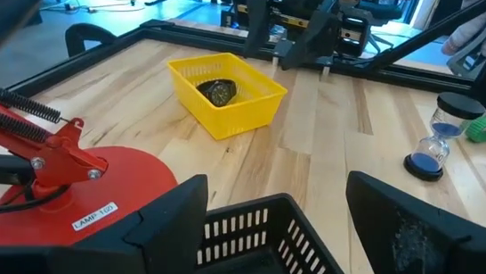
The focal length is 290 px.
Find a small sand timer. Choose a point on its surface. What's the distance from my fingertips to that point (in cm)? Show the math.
Where the fingertips would meet: at (281, 184), depth ≈ 11.0 cm
Small sand timer: at (459, 109), depth ≈ 30.1 cm
Forward = object depth - fingertip depth = 30.1 - 11.0 = 19.1 cm
Right of the fingertips ≈ 20.6 cm
Down from the fingertips ≈ -4.5 cm
Distance = √(forward² + right² + down²) = √(19.1² + 20.6² + (-4.5)²) = 28.5 cm
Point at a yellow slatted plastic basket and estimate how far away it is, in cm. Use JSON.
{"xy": [247, 113], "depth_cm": 36.6}
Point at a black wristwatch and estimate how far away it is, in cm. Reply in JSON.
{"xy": [218, 90], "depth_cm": 42.8}
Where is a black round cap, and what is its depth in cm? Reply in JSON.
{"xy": [427, 176], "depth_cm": 35.1}
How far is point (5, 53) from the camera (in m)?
2.439
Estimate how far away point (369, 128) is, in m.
0.438
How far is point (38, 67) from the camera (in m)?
2.289
